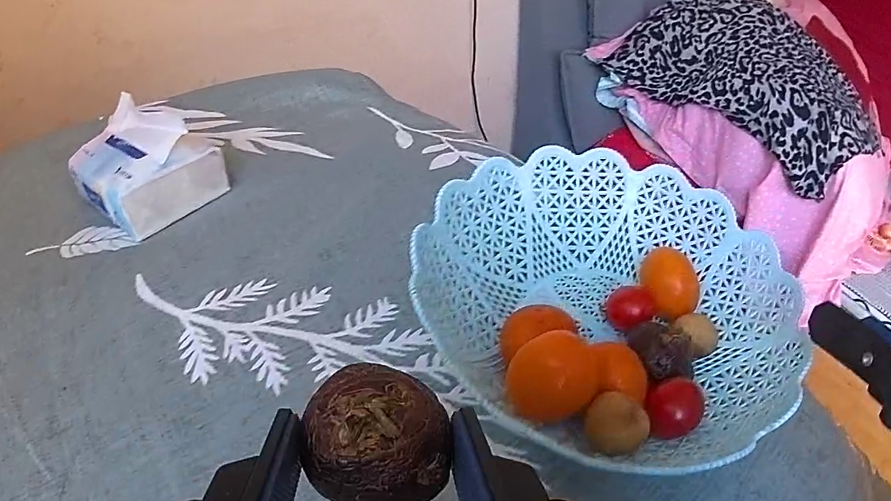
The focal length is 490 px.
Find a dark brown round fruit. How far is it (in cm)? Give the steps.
Location: (378, 430)
Opposite edges: (306, 436), (450, 436)
Apparent size = 450 - 306 = 144 px
Physical size ~ 3.4 cm
Distance from the camera = focal length * physical size / apparent size = 490 * 3.4 / 144 = 11.6 cm
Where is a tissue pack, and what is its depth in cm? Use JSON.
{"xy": [143, 172], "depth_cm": 31.8}
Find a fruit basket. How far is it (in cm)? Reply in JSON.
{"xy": [559, 229], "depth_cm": 29.5}
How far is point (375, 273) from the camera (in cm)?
30.4
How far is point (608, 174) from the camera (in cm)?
28.6
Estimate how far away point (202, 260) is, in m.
0.31
